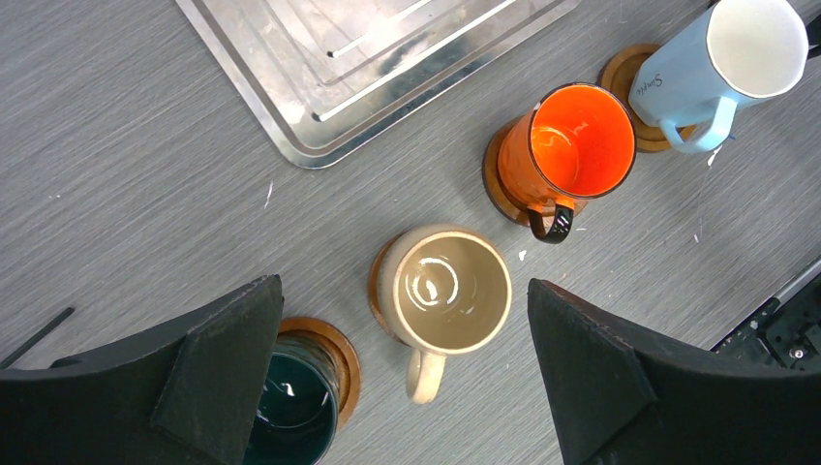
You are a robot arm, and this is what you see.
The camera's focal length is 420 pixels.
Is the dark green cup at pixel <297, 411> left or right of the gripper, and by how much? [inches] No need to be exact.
4 left
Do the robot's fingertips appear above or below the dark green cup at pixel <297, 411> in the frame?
above
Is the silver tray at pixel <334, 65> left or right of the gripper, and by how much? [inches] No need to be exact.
3 left
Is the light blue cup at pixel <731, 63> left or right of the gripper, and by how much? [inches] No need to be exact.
9 right
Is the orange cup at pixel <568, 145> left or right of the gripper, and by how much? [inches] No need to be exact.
6 right
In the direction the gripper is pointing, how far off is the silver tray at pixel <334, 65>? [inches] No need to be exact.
11
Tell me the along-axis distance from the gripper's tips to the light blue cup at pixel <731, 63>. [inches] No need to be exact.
8
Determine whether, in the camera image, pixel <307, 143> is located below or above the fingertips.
above
